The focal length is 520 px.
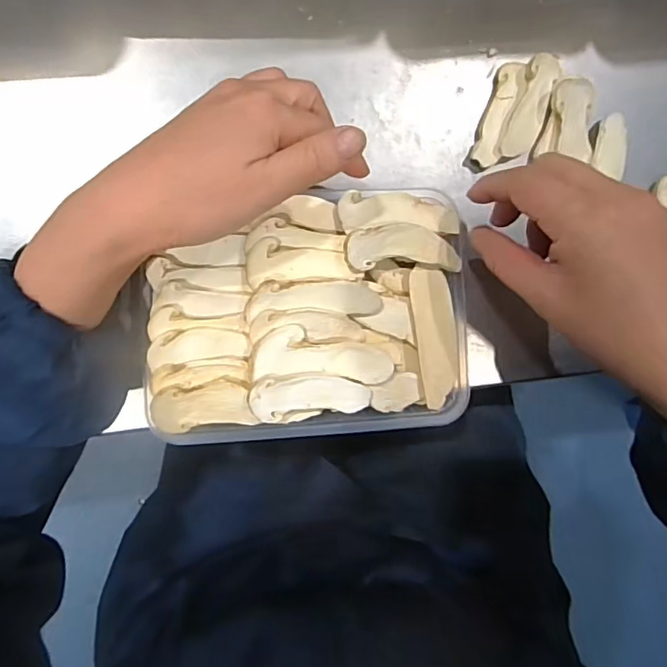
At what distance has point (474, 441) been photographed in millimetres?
435

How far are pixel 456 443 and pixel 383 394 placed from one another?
0.489 feet

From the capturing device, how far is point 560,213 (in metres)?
0.237

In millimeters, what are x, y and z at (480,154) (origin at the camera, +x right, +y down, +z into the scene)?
(90, -113, 319)

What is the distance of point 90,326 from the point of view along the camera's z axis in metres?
0.232

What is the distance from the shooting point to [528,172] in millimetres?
257

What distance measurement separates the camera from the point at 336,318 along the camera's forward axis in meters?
0.288

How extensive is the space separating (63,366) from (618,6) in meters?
0.406

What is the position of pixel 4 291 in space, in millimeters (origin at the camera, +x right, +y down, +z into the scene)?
(-141, -18, 211)

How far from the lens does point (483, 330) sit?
0.335 m

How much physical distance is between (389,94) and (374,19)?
0.157ft

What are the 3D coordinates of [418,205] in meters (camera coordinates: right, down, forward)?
(0.048, -0.075, 0.295)

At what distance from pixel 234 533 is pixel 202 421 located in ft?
0.615

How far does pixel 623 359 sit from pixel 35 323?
25.4 cm

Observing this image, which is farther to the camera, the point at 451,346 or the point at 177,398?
the point at 451,346

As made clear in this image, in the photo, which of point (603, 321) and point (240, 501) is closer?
point (603, 321)

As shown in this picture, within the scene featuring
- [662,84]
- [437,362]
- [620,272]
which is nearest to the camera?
[620,272]

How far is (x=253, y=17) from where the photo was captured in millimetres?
297

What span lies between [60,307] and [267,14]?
217mm

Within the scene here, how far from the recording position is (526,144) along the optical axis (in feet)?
1.072

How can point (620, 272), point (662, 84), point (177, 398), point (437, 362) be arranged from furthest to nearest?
1. point (662, 84)
2. point (437, 362)
3. point (177, 398)
4. point (620, 272)

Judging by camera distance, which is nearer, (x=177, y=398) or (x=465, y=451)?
(x=177, y=398)

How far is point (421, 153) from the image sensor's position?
1.050 ft
